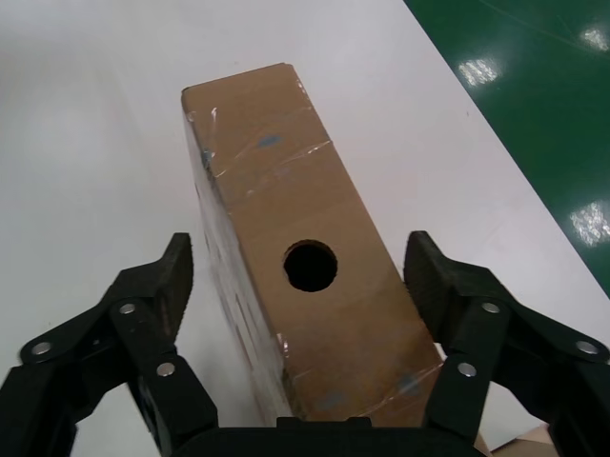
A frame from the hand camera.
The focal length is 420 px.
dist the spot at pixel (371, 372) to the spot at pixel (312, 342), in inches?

Roughly 0.8 in.

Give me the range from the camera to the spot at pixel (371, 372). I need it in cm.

Roughly 13.3 cm.

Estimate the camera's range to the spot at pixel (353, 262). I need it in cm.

Roughly 14.8 cm.

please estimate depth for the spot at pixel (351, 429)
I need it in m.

Roughly 0.071 m.

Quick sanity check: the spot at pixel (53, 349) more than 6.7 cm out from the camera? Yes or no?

Yes.

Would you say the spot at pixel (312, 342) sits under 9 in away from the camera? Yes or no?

Yes.

